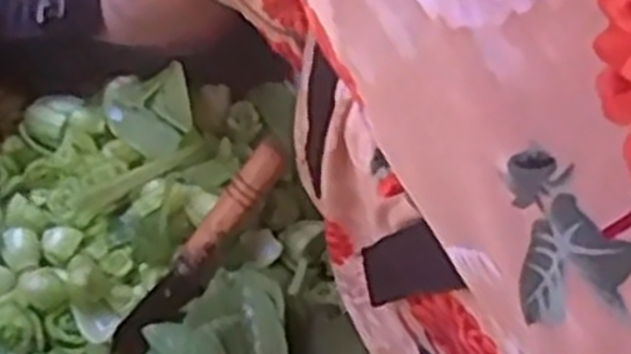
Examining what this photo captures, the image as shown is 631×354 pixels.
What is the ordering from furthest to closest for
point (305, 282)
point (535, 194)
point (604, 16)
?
point (305, 282) > point (535, 194) > point (604, 16)

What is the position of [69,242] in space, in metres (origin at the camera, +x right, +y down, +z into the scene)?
(-0.170, 0.045, 0.694)

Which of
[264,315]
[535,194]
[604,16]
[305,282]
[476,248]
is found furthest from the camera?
[305,282]

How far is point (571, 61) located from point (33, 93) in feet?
2.14

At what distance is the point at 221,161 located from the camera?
68.2 centimetres

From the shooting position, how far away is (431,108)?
8.89 inches

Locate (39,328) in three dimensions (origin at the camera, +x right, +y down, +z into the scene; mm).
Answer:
(-184, 101, 675)

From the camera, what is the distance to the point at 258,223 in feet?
2.25

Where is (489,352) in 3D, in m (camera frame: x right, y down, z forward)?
(0.056, 0.056, 0.311)

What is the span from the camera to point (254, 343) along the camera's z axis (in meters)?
0.63

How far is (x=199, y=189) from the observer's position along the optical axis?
692 mm

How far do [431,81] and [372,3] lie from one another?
0.03 meters

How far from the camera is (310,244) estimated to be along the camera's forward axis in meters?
0.69

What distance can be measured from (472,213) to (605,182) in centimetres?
3.9

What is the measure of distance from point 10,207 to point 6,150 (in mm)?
47

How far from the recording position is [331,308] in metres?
0.65

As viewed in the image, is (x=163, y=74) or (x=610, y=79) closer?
(x=610, y=79)

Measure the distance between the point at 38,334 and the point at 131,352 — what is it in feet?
0.20

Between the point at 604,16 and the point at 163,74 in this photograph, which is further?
the point at 163,74

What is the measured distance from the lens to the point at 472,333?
0.32 m

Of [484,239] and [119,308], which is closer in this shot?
[484,239]

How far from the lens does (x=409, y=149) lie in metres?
0.24
